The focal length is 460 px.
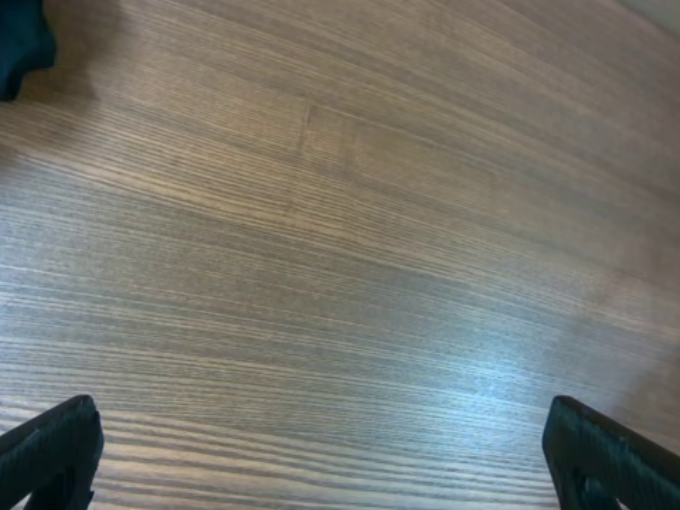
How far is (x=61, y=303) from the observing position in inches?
9.26

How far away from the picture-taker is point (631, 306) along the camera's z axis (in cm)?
42.4

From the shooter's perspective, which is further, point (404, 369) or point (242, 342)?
point (404, 369)

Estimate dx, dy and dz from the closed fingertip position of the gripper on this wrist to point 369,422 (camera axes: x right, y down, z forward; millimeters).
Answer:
(22, 73, 198)

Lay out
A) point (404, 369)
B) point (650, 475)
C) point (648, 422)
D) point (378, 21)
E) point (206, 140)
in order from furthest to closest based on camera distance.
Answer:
point (648, 422)
point (378, 21)
point (404, 369)
point (206, 140)
point (650, 475)

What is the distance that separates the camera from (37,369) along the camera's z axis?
0.225 meters

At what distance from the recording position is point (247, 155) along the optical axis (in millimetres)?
298

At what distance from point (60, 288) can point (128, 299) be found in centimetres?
3.4

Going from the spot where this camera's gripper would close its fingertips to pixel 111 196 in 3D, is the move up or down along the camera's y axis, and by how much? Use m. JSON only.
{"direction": "up", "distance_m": 0.068}

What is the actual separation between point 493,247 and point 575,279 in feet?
0.301

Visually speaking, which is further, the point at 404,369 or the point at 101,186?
the point at 404,369

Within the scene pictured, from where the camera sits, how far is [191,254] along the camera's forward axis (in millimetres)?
270

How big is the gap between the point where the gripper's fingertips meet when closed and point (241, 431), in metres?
0.185

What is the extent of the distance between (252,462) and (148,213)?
0.155 meters

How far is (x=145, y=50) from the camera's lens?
0.285 metres

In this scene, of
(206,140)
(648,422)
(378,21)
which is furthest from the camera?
(648,422)

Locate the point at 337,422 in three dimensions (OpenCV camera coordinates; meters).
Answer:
(-0.002, 0.104, 0.285)

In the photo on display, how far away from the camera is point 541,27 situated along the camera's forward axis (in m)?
0.460

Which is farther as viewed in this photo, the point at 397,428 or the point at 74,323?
the point at 397,428

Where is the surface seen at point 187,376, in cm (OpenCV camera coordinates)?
(-8.5, 6.8, 25.4)

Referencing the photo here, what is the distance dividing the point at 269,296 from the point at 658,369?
14.47 inches

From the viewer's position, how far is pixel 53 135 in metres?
0.252

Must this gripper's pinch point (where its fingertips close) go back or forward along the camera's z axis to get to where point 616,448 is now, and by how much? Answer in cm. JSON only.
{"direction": "back", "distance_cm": 2.1}

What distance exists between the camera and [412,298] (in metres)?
0.327

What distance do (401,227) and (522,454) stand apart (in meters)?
0.188

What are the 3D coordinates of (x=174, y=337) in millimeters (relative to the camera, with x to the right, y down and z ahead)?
(-93, 47, 255)

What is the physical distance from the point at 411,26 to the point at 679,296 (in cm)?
36.7
